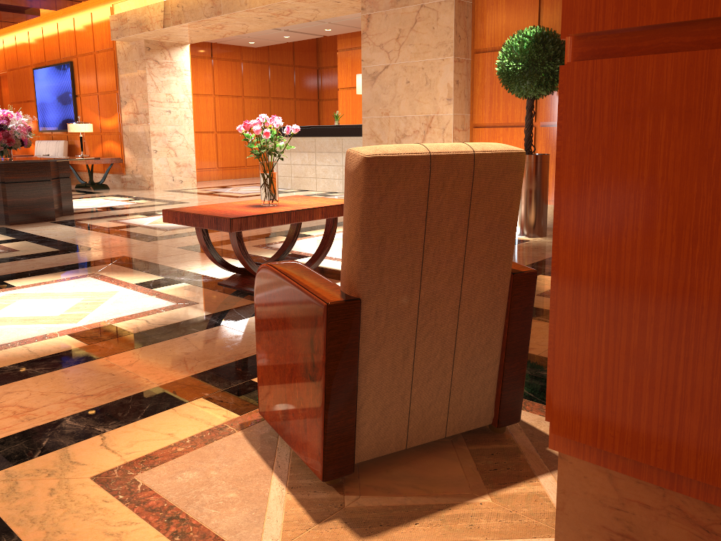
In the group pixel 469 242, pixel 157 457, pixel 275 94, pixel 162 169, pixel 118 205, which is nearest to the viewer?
pixel 469 242

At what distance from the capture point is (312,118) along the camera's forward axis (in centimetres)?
1611

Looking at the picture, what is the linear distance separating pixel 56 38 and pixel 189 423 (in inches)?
550

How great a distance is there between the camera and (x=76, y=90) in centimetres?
1330

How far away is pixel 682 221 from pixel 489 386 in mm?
1043

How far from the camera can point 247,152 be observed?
1474 cm

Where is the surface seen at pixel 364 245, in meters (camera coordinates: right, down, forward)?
(0.01, -0.07, 1.64)

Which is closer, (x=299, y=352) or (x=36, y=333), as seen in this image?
(x=299, y=352)

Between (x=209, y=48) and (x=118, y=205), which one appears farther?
(x=209, y=48)

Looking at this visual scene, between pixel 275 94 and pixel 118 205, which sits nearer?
pixel 118 205

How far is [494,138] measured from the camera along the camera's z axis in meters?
6.88

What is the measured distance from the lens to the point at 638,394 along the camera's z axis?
1203 millimetres

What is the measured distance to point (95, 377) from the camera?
8.79ft

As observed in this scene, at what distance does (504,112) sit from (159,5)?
6493 mm

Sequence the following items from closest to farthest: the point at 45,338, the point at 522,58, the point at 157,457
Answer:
the point at 157,457, the point at 45,338, the point at 522,58

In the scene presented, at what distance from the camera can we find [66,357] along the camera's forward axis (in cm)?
292

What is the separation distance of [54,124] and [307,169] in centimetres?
679

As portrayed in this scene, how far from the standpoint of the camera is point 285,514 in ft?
5.61

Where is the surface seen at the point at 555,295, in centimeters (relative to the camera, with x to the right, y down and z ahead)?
(40, 5, 131)

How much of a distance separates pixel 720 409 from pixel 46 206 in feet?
25.8

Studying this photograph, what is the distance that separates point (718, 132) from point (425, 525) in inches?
45.6

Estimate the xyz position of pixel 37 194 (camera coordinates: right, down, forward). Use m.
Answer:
(-3.83, -0.90, 7.47)

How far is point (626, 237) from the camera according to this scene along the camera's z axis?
117cm
